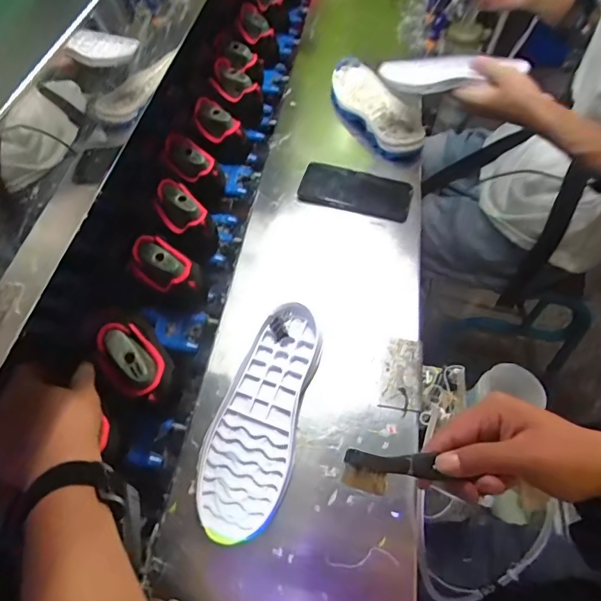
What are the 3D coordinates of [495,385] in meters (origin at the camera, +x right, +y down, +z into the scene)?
(0.234, 0.102, 0.527)

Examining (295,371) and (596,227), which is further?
(596,227)

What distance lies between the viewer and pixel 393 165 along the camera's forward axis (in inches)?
27.68

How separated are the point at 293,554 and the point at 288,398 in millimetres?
143

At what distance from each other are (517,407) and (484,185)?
19.95 inches

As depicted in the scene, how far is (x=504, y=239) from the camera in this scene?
0.747 metres

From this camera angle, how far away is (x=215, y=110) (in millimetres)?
672

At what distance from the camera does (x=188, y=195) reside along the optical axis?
0.592 metres

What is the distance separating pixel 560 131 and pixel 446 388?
34.4cm

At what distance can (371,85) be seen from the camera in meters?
0.760

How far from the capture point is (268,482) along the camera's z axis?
429 millimetres

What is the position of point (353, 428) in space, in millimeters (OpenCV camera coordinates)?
(55, 134, 462)

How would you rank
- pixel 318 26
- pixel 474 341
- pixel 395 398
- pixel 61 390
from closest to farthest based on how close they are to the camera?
pixel 61 390 → pixel 395 398 → pixel 318 26 → pixel 474 341

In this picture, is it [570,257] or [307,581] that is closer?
[307,581]

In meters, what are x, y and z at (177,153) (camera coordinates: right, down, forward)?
(-0.176, -0.211, 0.630)

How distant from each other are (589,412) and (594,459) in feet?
3.536

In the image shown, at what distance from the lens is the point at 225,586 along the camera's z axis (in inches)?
15.33

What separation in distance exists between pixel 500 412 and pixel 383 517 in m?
0.163

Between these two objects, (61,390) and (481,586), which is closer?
(61,390)

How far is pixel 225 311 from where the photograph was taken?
539mm

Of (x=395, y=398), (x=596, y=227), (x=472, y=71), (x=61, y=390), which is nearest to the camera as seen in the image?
(x=61, y=390)

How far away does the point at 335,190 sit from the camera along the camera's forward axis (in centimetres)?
63.5

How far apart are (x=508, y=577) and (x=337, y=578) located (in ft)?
0.644
